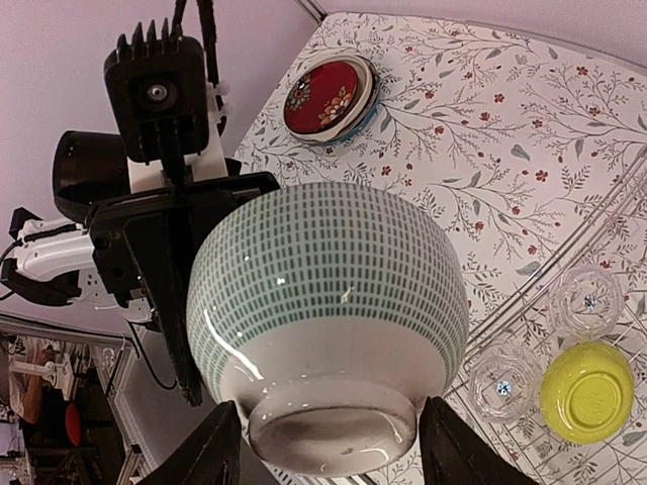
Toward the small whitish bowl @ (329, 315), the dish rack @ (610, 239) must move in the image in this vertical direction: down.
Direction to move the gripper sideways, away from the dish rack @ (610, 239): left.
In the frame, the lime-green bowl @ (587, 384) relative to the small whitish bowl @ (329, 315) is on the right.
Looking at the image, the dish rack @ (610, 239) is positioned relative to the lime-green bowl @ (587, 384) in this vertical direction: up.
